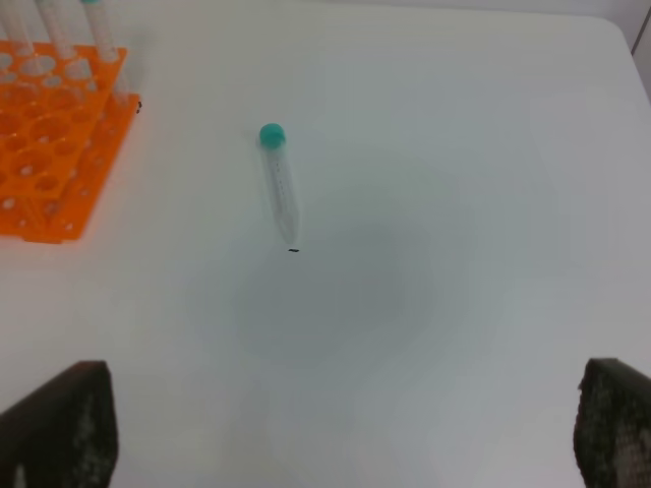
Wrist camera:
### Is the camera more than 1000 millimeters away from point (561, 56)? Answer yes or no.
No

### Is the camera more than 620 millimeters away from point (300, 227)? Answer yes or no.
No

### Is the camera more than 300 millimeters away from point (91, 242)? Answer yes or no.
Yes

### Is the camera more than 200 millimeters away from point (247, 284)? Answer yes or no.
Yes

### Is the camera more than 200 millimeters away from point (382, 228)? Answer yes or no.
Yes

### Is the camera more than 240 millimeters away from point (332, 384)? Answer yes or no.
Yes

